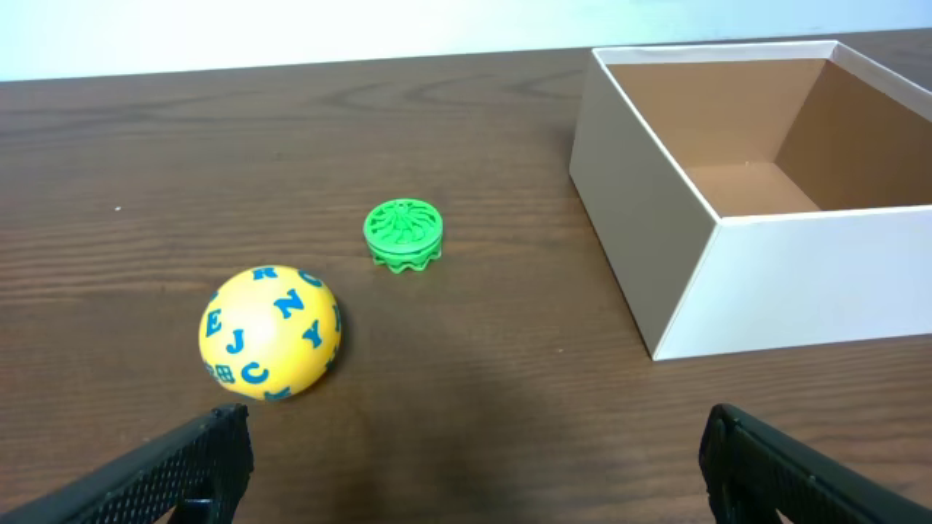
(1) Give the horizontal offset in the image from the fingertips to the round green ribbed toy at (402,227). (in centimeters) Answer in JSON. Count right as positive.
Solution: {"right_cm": -4.4}
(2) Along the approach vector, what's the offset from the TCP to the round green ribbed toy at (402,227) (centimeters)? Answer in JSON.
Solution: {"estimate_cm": 21.7}
